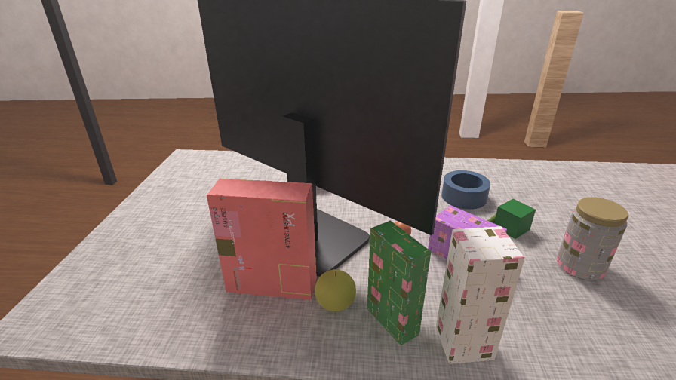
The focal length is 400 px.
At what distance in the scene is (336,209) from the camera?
38.23 inches

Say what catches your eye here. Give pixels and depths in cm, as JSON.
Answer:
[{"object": "cube", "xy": [514, 218], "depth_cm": 84.8}, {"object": "box", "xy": [477, 292], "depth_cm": 53.0}, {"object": "jar", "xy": [592, 237], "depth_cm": 70.7}]

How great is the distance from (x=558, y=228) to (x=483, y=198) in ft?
0.561

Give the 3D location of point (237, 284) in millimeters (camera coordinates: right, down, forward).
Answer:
(-181, 170, 721)

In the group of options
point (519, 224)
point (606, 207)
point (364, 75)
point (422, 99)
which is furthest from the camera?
point (519, 224)

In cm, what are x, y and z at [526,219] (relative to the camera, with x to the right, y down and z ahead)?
(40.2, 6.4, 85.6)

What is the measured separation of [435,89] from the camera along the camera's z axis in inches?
21.25

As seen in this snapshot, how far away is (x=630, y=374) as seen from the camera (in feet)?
1.924

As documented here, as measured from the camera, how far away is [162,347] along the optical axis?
0.633m

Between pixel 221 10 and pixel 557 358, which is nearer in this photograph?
pixel 557 358

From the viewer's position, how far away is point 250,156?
89.3 centimetres

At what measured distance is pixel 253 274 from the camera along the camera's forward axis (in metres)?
0.702

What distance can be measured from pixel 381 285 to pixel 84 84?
2139mm

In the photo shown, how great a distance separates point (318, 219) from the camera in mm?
916

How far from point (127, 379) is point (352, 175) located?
1103mm

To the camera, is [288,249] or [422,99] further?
[288,249]

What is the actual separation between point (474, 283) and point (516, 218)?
385mm

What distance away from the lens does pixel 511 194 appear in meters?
1.026
